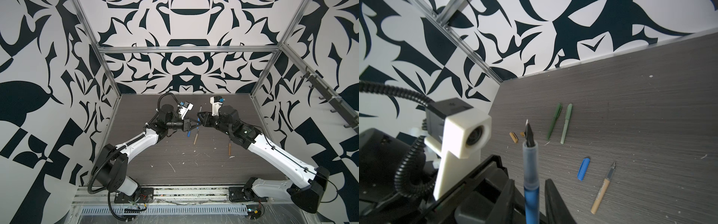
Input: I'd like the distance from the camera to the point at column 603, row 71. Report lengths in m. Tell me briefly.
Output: Close to 0.449 m.
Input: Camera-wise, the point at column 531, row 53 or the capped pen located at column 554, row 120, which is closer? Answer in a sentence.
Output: The capped pen located at column 554, row 120 is the nearer one.
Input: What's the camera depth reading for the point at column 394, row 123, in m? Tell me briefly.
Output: Looks like 0.494 m.
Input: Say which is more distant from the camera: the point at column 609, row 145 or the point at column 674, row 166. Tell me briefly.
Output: The point at column 609, row 145 lies farther out.
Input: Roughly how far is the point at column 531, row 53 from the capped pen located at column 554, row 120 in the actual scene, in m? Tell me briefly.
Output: About 0.344 m.
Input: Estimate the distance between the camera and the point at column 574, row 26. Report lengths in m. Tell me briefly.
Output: About 0.451 m from the camera.
